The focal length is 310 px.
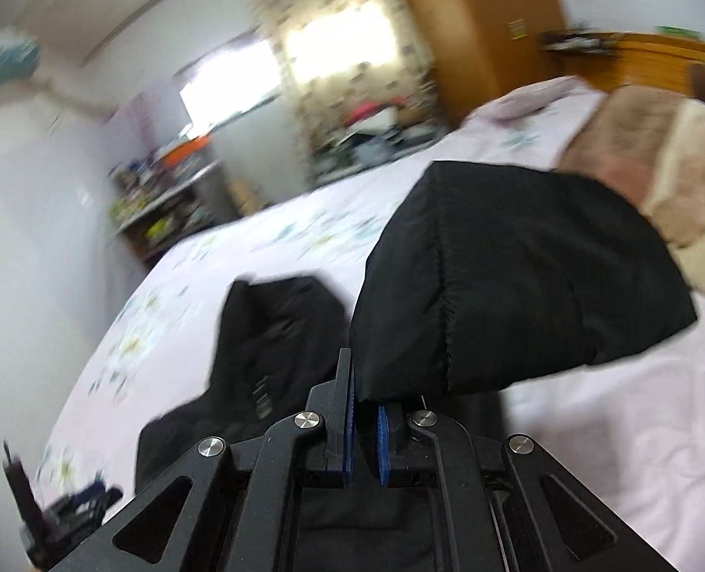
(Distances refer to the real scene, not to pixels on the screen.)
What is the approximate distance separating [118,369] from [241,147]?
64.97 inches

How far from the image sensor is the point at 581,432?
0.233 m

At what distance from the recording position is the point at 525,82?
0.929 m

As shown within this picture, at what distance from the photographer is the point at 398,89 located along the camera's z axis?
158.3cm

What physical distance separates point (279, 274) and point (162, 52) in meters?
1.938

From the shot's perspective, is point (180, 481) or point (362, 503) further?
point (362, 503)

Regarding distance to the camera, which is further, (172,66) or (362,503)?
(172,66)

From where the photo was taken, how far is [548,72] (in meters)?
0.890

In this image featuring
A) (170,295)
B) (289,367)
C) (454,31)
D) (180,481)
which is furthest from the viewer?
(454,31)

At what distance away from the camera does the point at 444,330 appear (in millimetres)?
90

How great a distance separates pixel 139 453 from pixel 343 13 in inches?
82.77

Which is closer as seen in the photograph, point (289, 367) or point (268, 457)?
point (268, 457)

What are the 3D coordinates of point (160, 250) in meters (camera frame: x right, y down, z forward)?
(-1.244, -0.225, 1.724)

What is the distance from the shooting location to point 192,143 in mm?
1596

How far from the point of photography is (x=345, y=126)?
5.175ft

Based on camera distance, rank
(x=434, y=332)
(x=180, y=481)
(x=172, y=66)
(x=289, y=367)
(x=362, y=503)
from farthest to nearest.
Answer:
(x=172, y=66)
(x=289, y=367)
(x=362, y=503)
(x=434, y=332)
(x=180, y=481)

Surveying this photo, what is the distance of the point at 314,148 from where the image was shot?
1730 mm

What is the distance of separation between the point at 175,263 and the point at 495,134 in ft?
4.221

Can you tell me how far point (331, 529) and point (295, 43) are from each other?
2.052 m

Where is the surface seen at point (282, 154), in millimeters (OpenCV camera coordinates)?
(-459, -850, 1852)

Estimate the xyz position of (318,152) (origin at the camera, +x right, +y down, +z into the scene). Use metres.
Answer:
(-0.206, -0.788, 1.712)

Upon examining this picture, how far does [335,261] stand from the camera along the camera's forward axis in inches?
26.83

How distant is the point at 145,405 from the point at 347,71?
1.882m
